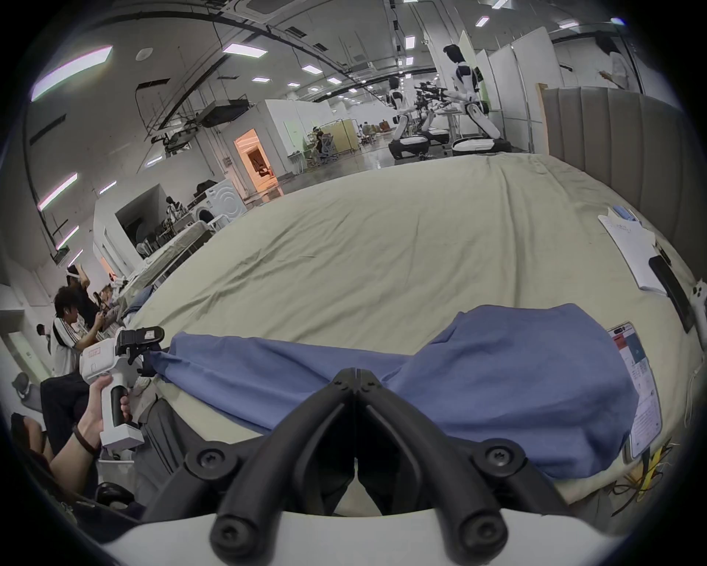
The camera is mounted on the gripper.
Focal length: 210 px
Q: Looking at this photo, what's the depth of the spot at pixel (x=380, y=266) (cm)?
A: About 32.4 cm.
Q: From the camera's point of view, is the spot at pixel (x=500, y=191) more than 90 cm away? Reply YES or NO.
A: NO.
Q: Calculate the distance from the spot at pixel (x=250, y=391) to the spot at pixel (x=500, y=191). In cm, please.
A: About 63.2 cm.
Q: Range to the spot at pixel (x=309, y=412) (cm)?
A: About 7.2 cm.
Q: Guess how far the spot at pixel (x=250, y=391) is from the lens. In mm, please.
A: About 203 mm.
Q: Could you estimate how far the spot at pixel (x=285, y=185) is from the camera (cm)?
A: About 578.4 cm.
